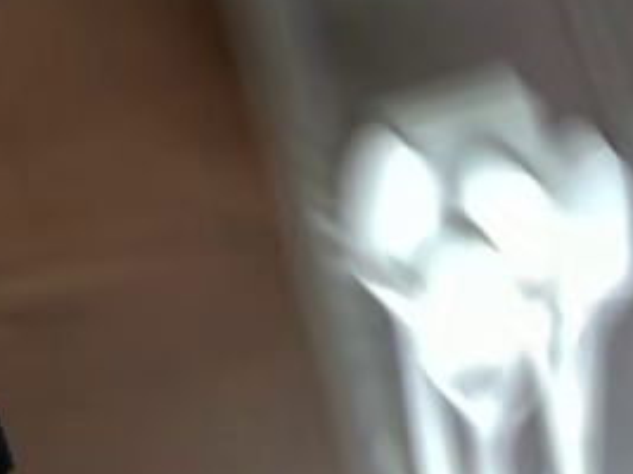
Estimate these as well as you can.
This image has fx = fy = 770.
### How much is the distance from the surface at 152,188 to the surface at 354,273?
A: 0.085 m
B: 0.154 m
A

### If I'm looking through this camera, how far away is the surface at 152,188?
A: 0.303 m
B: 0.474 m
A

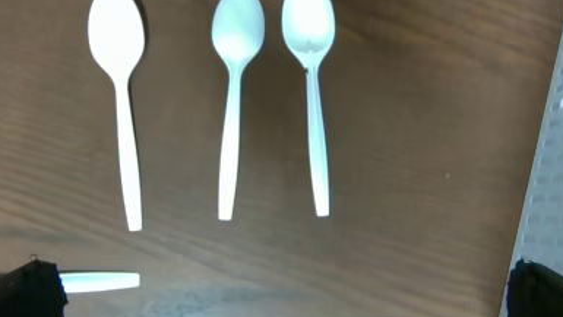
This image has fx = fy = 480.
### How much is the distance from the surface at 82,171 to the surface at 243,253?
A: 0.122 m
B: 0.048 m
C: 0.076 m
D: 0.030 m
A

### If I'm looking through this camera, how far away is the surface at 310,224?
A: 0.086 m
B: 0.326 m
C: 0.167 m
B

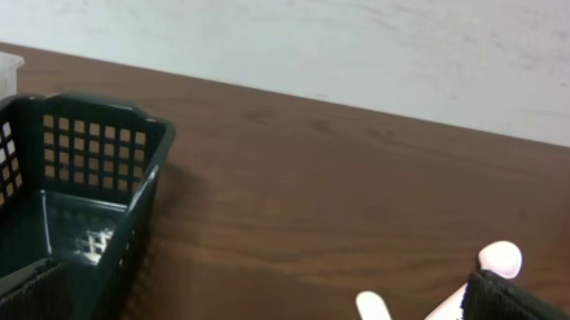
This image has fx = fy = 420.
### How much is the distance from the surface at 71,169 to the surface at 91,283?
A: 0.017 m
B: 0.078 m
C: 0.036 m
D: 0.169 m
D

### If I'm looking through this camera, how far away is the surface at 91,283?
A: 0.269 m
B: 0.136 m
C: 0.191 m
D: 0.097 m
C

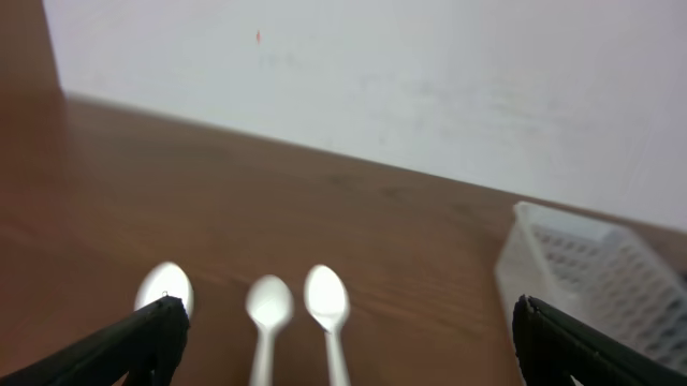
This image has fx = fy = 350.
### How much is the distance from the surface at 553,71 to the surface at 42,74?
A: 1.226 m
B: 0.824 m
B

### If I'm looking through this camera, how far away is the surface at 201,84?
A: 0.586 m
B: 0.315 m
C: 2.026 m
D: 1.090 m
A

